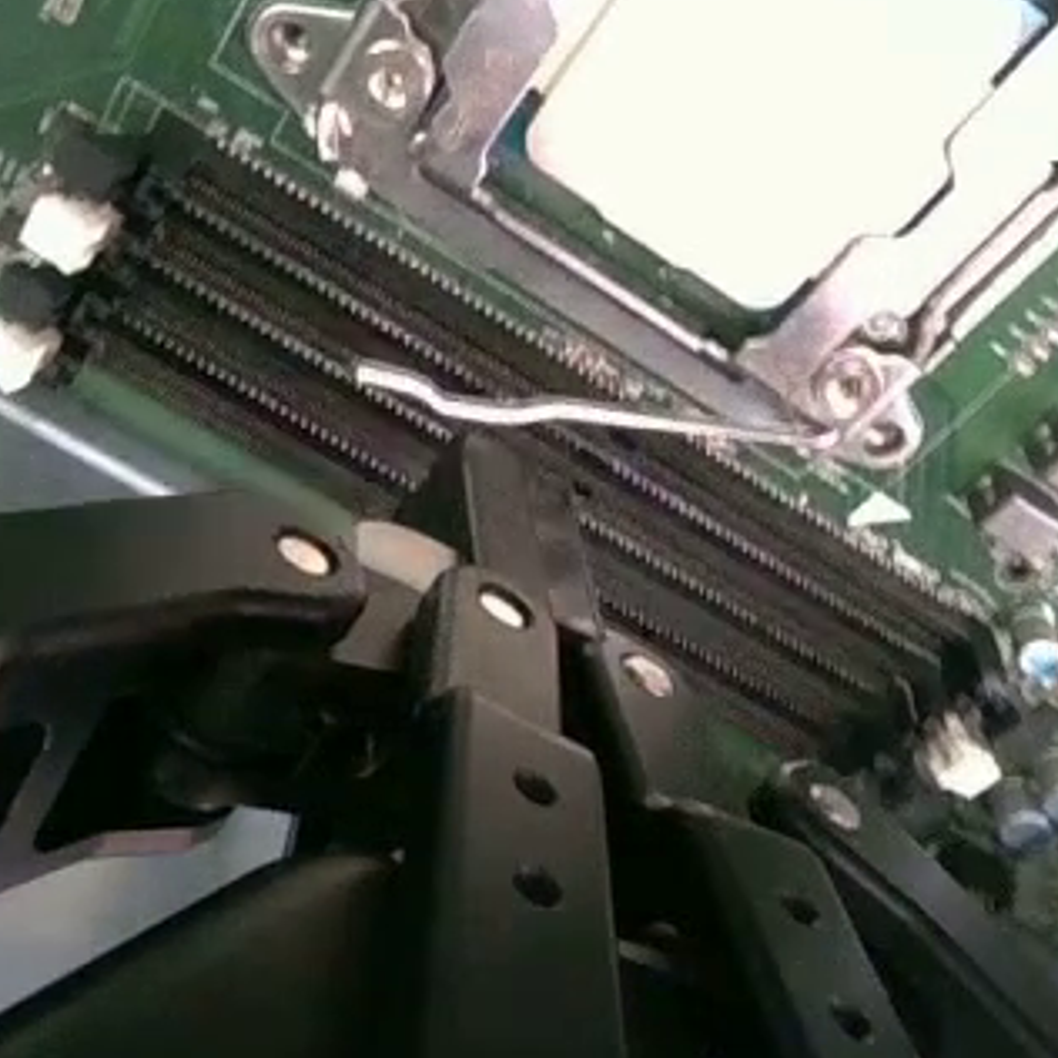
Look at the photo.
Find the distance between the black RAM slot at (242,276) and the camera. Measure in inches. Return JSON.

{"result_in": 7.0}

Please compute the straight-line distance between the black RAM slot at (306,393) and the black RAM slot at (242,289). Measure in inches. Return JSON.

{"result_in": 0.7}

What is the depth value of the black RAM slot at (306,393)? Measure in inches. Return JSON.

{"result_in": 7.5}

